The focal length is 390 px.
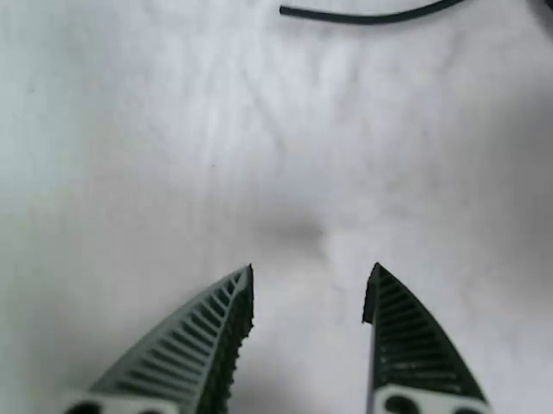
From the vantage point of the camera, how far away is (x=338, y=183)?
5.34 inches

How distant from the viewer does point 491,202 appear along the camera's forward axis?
13.2 centimetres

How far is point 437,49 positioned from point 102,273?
141mm

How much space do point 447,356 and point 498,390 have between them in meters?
0.072

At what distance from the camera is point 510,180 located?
131mm

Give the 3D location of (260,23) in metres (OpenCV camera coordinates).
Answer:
(-0.005, -0.062, 0.133)

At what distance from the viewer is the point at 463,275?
136 millimetres

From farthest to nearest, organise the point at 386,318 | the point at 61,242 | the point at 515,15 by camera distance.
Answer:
1. the point at 61,242
2. the point at 515,15
3. the point at 386,318

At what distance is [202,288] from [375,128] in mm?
83

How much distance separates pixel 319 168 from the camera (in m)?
0.136

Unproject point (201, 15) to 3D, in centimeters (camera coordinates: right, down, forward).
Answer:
(-2.6, -6.6, 13.4)

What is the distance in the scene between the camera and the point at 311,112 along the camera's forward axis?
13.4 centimetres

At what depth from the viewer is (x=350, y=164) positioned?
0.135 meters

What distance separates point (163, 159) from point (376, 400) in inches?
4.04

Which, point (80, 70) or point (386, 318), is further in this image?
point (80, 70)

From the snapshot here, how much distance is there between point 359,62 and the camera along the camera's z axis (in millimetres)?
131

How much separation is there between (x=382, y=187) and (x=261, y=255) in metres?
0.048

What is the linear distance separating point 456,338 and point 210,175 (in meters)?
0.103

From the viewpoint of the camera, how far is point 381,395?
77mm

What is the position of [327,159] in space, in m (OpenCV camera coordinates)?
(0.017, -0.016, 0.135)

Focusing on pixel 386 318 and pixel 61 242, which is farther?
pixel 61 242

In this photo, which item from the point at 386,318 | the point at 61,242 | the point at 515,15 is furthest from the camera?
the point at 61,242

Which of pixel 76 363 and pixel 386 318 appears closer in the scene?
pixel 386 318
